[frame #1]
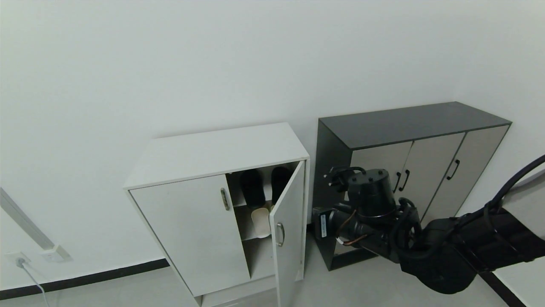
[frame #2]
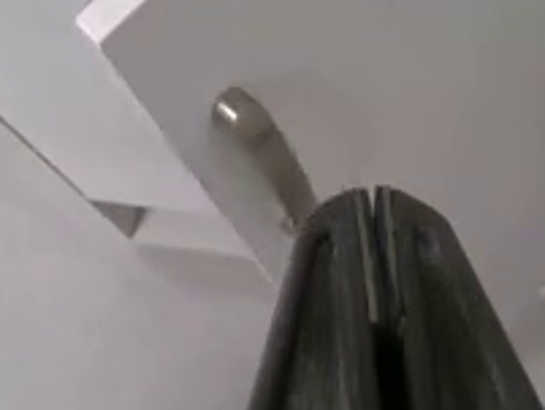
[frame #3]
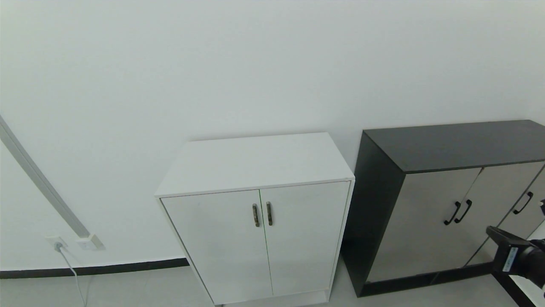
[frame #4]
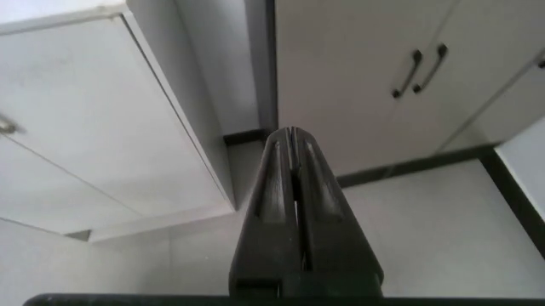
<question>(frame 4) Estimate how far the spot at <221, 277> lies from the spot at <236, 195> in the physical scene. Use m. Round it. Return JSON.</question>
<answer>{"answer_m": 0.30}</answer>
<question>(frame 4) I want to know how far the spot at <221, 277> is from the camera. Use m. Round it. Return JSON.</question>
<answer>{"answer_m": 0.93}</answer>
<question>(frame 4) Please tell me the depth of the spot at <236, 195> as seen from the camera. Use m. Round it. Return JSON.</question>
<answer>{"answer_m": 1.09}</answer>
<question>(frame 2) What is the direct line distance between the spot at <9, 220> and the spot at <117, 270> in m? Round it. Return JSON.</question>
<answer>{"answer_m": 0.18}</answer>
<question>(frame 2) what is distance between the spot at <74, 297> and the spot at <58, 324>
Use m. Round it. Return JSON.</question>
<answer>{"answer_m": 0.04}</answer>
